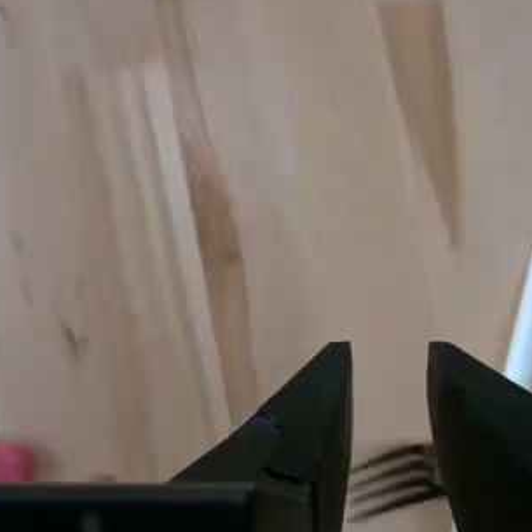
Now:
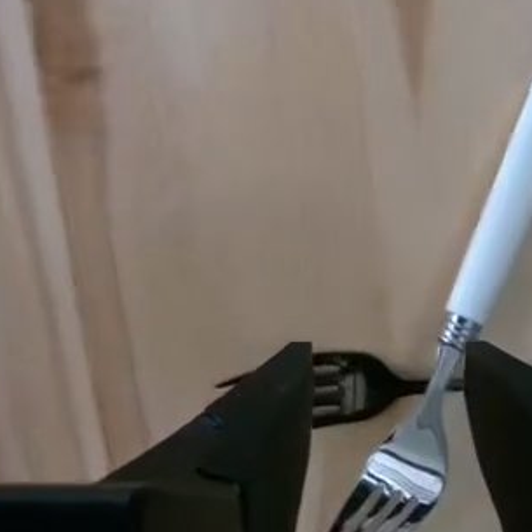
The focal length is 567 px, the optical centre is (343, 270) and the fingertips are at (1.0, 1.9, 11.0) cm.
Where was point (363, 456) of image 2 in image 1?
[444, 529]
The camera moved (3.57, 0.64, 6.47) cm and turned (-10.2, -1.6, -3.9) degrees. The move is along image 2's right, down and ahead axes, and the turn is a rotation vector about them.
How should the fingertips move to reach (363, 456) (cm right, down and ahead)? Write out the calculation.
In image 1: (444, 529)
Lens distortion: small
Corrected for the turn = (444, 529) rotated by (10.2, 1.6, 3.9) degrees = (440, 422)
Shift in x = 440 − 363 = 77 px
Pixels from centre = 440 − 343 = 97 px
Depth = (focal length × move right − pixels from centre × move ahead) / shift = (567 × 3.57 − 97 × 6.47) / 77 = (2024.19 − 627.59) / 77 = 1396.6 / 77 = 18.1 cm
Right of the camera = (x − centre x) × depth / focal length = (363 − 343) × 18.1 / 567 = 0.6 cm
Down from the camera = (y − centre y) × depth / focal length = (456 − 270) × 18.1 / 567 = 5.9 cm
Offset = (right, down, depth) − fingertips = (0.6, 5.9, 18.1) − (1.0, 1.9, 11.0) = (-0.4, 4.0, 7.1) cm
Between the fingers? no
